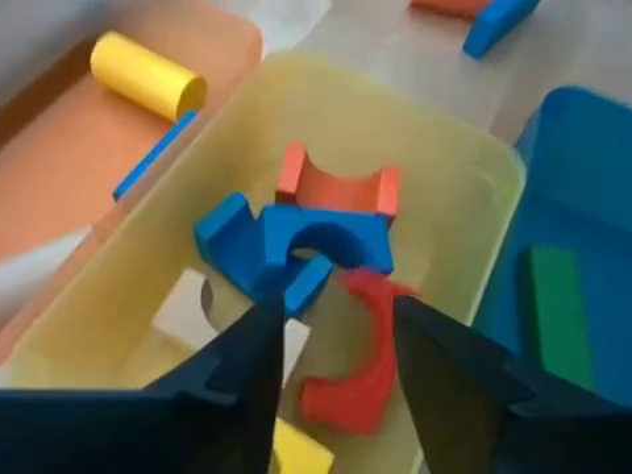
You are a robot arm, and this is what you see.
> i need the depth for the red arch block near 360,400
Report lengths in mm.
The depth is 168 millimetres.
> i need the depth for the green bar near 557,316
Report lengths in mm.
The depth is 214 millimetres.
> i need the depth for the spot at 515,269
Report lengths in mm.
The depth is 240 millimetres.
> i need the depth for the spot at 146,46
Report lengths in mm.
The depth is 242 millimetres.
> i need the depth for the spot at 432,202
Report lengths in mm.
The depth is 232 millimetres.
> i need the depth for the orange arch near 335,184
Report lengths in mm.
The depth is 228 millimetres.
